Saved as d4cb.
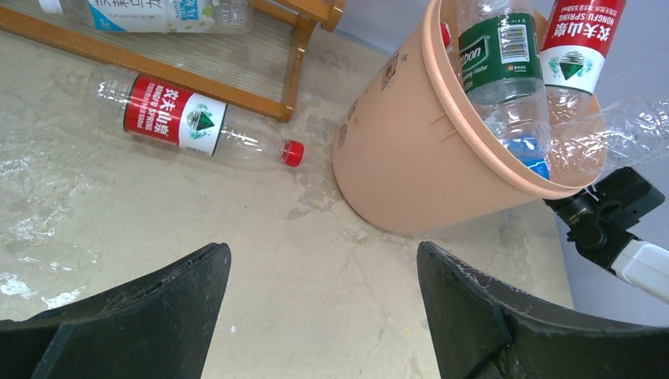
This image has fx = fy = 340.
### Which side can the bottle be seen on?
left

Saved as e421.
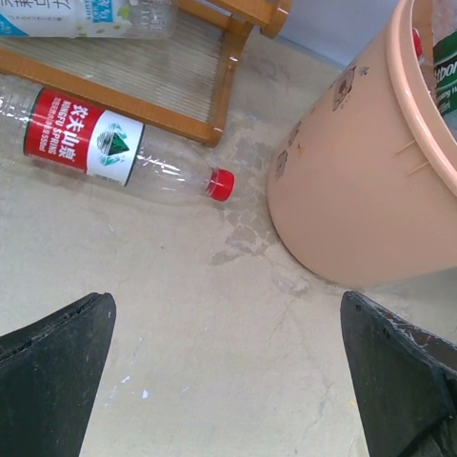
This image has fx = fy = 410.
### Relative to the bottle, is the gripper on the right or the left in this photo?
right

